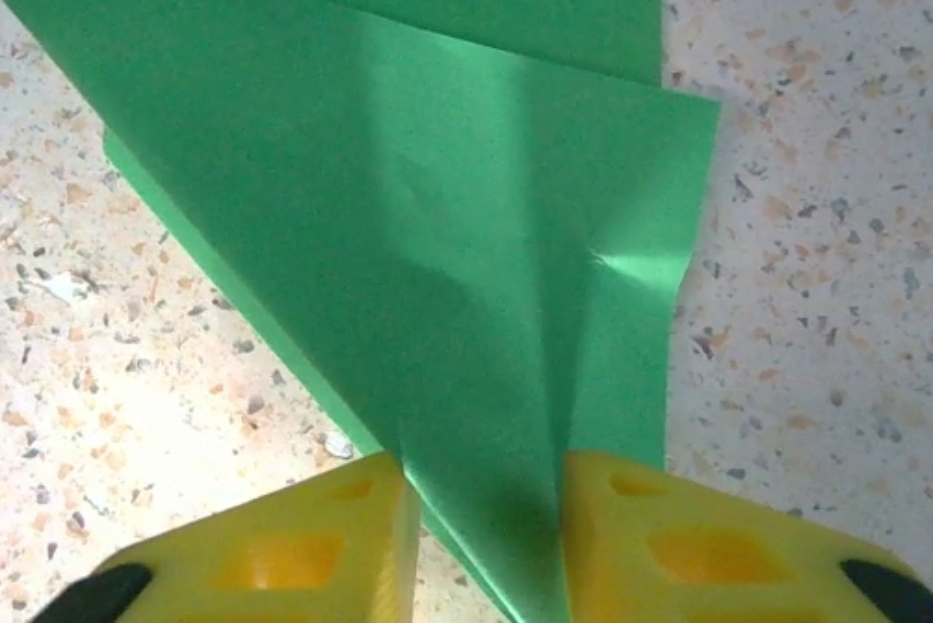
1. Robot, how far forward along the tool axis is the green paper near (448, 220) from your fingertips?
25 mm
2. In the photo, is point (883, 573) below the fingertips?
Yes
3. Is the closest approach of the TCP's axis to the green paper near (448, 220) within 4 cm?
Yes
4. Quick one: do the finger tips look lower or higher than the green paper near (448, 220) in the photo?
Lower
